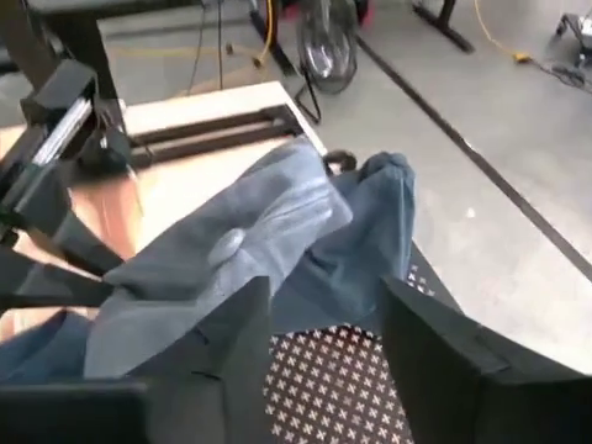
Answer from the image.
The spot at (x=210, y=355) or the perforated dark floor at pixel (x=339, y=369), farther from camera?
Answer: In this photo, of the spot at (x=210, y=355) and the perforated dark floor at pixel (x=339, y=369), the more distant one is the perforated dark floor at pixel (x=339, y=369).
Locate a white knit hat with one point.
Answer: I can't tell, because I don't see any white knit hat.
